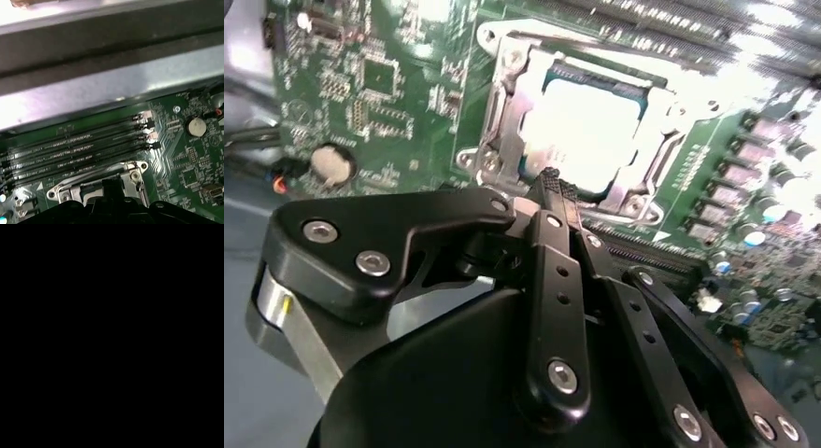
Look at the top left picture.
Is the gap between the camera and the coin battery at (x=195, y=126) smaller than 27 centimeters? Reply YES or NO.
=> YES.
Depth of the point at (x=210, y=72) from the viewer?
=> About 4.3 centimeters.
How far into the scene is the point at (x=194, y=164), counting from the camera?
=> About 20.0 centimeters.
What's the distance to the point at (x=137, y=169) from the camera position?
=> About 18.4 centimeters.
